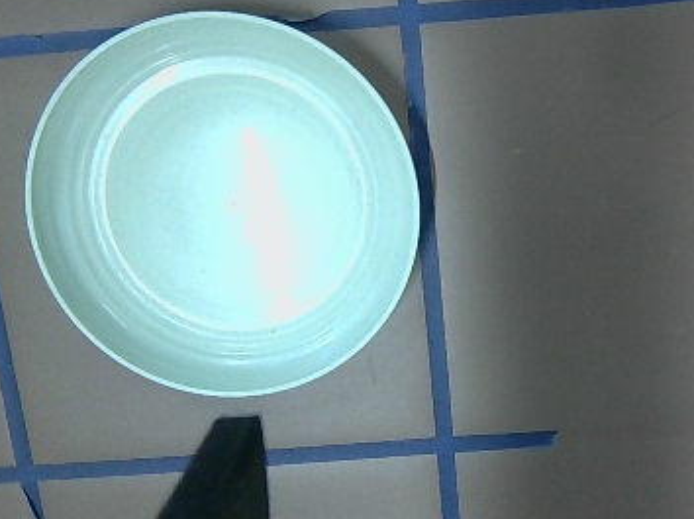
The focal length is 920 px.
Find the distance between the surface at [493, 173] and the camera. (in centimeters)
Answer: 47.5 cm
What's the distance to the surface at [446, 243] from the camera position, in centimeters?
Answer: 48.8 cm
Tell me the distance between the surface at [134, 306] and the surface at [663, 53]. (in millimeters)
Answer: 307 mm
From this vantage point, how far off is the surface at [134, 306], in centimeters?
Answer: 50.8 cm
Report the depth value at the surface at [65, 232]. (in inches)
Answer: 19.6 in
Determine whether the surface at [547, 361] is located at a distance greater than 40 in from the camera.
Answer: No
